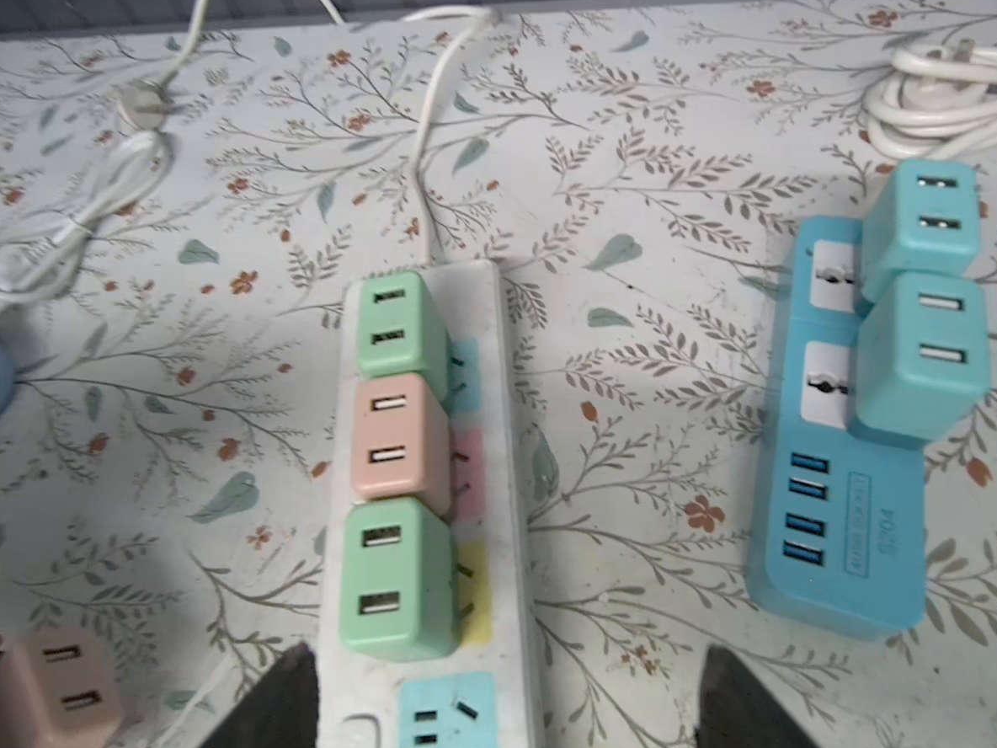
the green cube at pixel (400, 624) L/R of the gripper	left
horizontal and vertical end effector correction for the teal cube at pixel (922, 375)	right 13cm, up 1cm
the free blue socket at pixel (838, 529) offset left or right of the gripper	right 12cm
